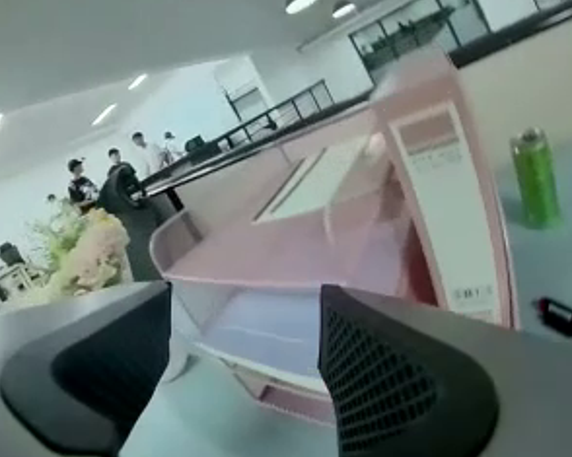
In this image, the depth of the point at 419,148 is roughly 179 mm.
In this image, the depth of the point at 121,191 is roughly 946 mm.
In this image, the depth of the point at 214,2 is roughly 3178 mm.
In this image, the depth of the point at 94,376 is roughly 70 mm.
